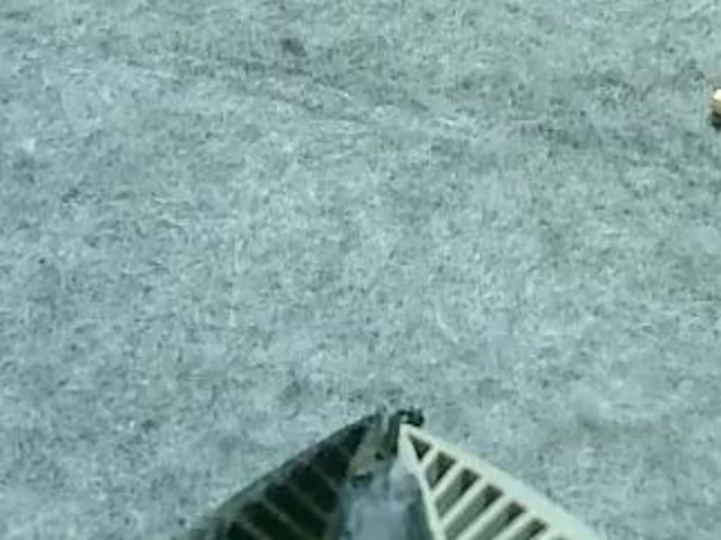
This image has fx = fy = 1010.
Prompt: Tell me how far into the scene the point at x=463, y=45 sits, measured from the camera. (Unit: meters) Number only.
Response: 0.216

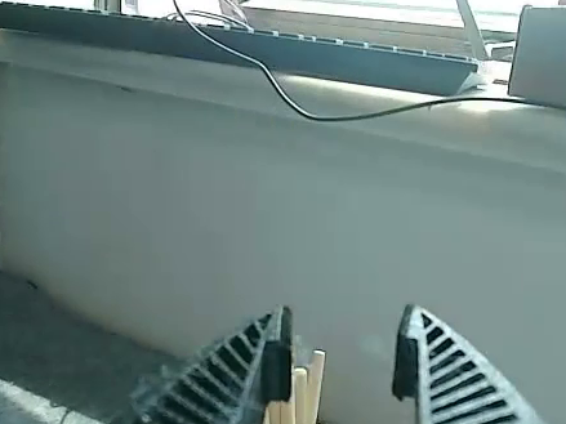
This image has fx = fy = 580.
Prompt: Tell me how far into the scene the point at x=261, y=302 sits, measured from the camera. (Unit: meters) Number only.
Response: 0.493

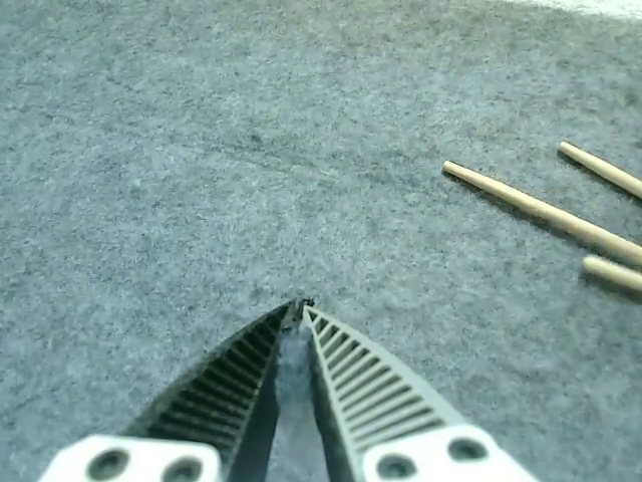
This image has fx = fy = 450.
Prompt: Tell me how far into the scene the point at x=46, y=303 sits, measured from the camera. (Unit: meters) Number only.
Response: 0.193

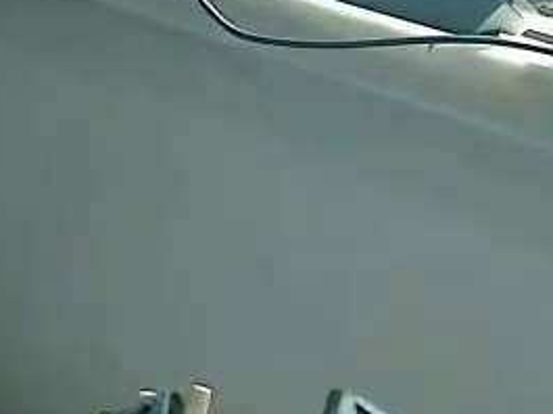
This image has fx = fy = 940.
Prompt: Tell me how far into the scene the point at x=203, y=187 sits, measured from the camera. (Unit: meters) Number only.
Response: 0.439

